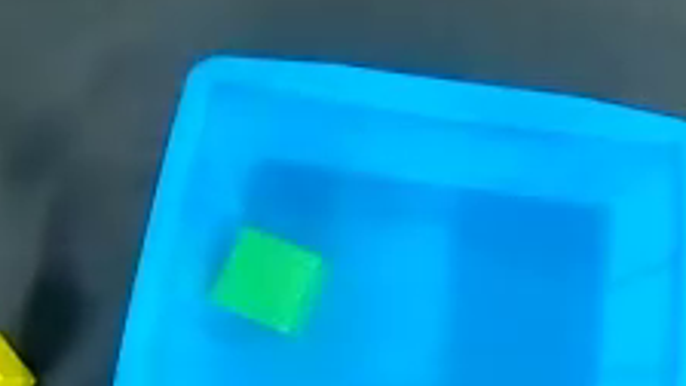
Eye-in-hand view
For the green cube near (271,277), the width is 3.3 centimetres.
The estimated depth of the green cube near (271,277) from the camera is 22.1 centimetres.
